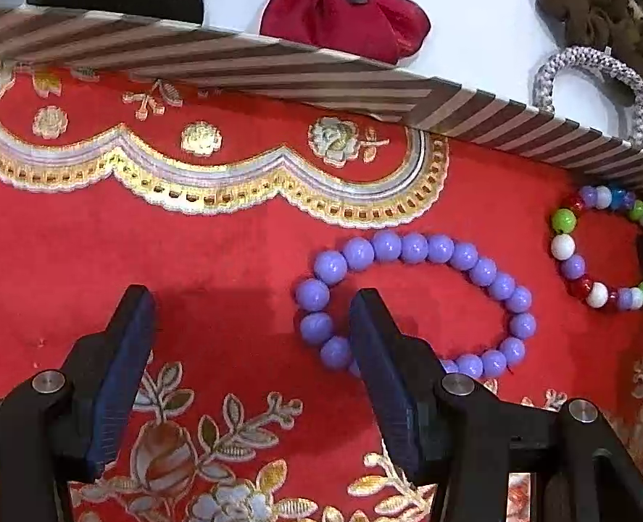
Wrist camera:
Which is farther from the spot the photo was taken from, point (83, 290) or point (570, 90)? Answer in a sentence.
Seen from the camera, of point (83, 290) and point (570, 90) the further one is point (570, 90).
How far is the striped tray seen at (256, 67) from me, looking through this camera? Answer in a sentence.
The camera is separated from the striped tray seen at (256, 67) by 4.4 inches.
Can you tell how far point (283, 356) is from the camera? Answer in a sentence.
Point (283, 356) has a depth from the camera of 5.1 inches.
